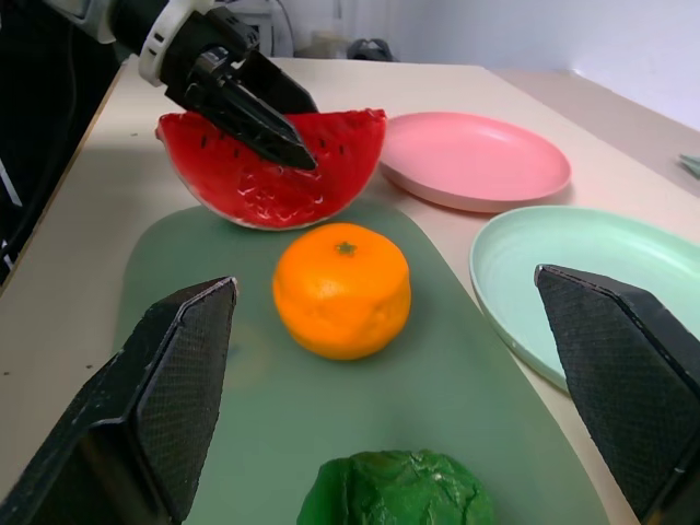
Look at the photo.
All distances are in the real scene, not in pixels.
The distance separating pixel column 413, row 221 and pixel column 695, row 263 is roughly 21.1 cm.
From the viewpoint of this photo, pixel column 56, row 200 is 33.0 cm away.
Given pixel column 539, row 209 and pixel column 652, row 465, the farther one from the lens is pixel column 539, row 209.
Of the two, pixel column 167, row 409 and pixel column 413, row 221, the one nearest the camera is pixel column 167, row 409.
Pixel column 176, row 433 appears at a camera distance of 6.7 cm.
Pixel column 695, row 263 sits 31.8 cm from the camera.
